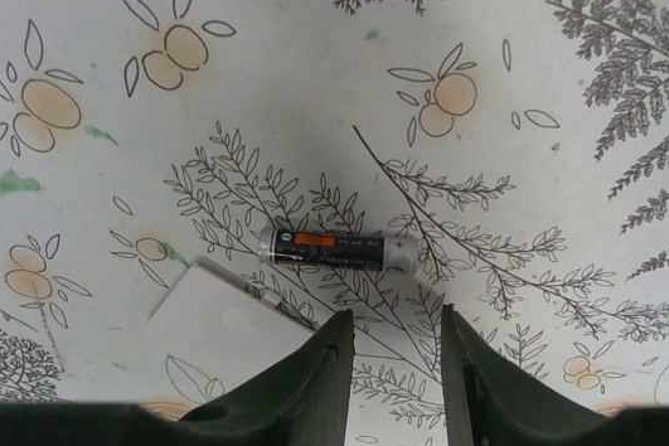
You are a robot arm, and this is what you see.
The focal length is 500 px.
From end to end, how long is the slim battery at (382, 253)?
~45 millimeters

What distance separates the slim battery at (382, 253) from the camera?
~137 millimeters

